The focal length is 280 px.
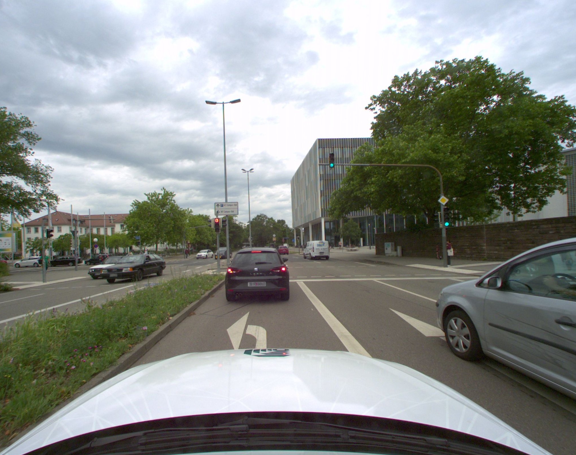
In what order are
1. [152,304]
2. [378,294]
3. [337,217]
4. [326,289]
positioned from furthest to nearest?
[337,217] → [326,289] → [378,294] → [152,304]

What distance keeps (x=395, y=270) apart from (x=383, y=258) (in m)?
10.1

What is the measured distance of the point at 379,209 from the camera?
72.2ft

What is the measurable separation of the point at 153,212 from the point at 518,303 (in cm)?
4838

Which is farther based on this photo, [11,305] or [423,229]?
[423,229]

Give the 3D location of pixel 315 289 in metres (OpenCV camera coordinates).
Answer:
(0.88, 2.04, 9.17)

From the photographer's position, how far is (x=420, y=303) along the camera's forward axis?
23.1 feet

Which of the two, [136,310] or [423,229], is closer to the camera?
[136,310]

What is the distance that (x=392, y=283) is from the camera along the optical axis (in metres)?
10.3

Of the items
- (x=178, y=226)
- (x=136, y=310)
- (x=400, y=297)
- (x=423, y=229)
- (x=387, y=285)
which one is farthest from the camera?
(x=178, y=226)

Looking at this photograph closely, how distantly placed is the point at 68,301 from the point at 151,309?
4.94 meters

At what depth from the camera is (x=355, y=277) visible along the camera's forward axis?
40.1 ft

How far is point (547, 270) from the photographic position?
2.83 m

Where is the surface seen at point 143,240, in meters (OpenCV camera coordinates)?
(-26.01, 2.29, 47.15)

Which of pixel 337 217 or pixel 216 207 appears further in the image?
pixel 337 217

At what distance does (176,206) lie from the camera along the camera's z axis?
4724 cm

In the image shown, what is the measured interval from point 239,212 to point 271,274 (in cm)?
1353

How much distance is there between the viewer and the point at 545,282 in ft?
9.19

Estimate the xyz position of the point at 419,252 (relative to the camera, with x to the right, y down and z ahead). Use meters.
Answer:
(11.07, 2.13, 24.56)

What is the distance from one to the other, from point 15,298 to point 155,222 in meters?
39.7

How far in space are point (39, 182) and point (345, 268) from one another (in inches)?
1141

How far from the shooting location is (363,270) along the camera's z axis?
50.5 ft

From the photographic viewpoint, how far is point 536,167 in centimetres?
2218
